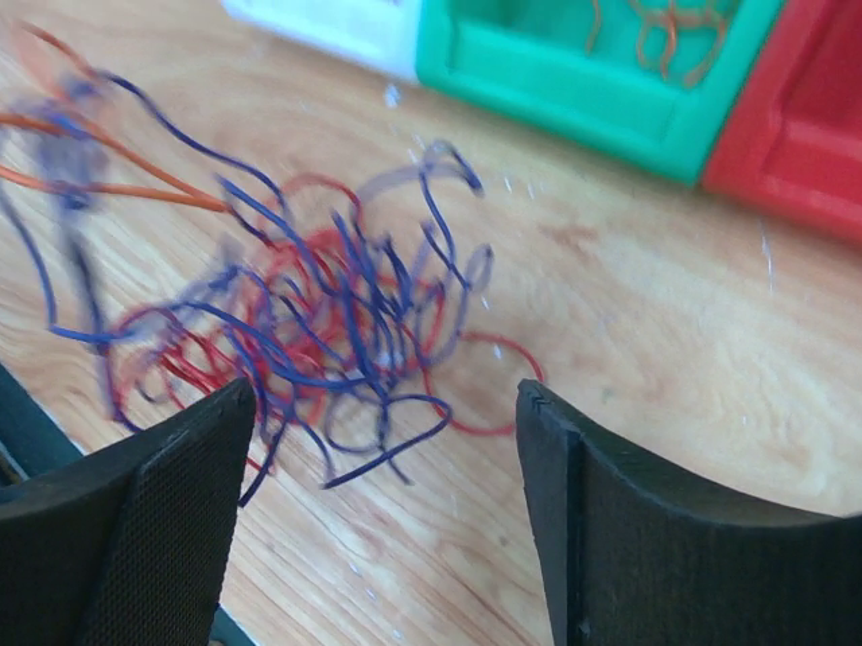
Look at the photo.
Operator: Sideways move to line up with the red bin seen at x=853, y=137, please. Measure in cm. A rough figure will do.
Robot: The lateral shift required before the jaws line up with the red bin is 14 cm right.
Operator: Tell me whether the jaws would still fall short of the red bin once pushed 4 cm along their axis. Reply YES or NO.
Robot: YES.
